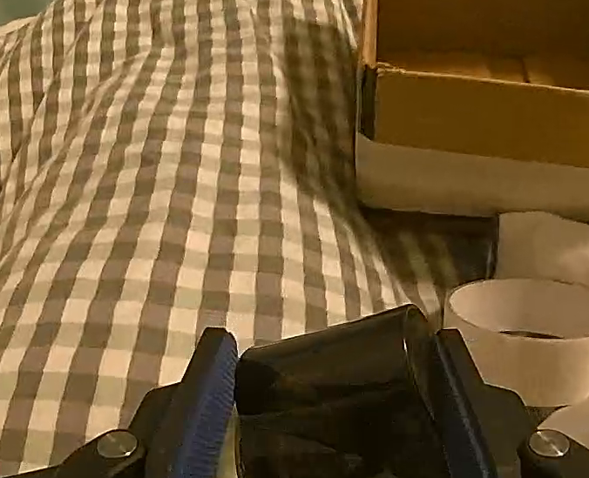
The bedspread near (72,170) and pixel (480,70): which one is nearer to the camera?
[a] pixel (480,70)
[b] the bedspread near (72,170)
b
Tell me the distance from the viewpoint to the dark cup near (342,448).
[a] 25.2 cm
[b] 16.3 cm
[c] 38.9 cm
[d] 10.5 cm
d
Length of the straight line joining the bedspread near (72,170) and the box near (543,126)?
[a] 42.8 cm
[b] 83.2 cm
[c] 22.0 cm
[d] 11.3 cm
c
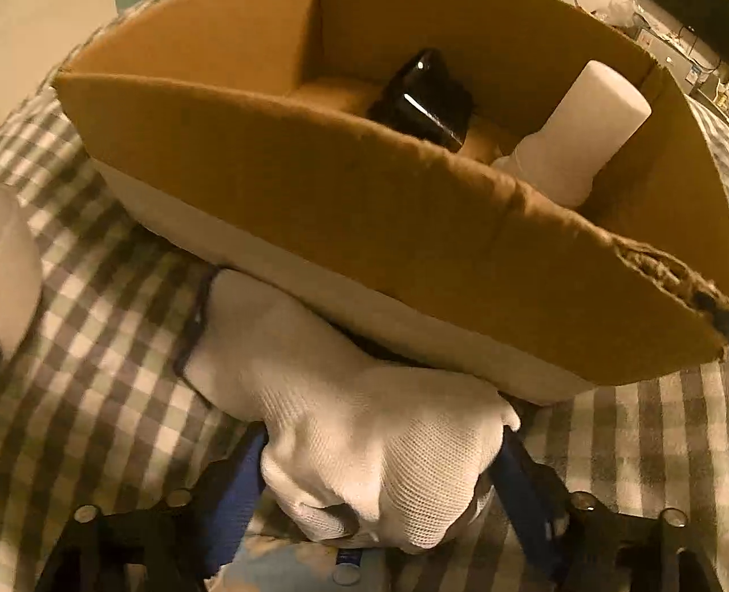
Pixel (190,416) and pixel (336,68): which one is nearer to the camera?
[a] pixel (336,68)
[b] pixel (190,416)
b
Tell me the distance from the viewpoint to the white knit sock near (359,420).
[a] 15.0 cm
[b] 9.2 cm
b
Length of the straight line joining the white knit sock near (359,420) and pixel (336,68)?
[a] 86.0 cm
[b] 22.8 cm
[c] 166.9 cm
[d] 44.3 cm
b
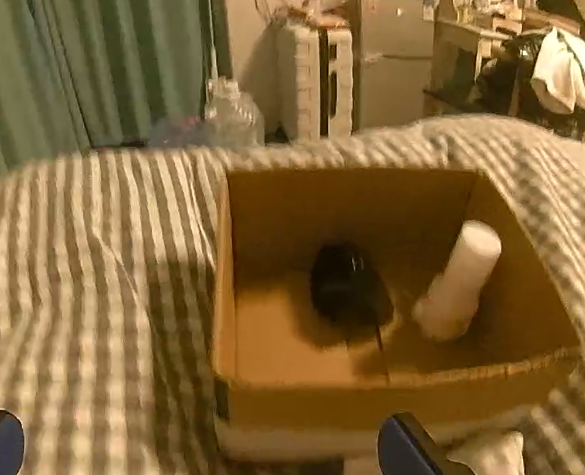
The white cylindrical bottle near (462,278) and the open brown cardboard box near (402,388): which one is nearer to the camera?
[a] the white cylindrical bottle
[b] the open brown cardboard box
b
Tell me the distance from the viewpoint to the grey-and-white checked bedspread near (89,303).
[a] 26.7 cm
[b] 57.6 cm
a
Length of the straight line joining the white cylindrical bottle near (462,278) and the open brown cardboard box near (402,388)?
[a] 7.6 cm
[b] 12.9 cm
b
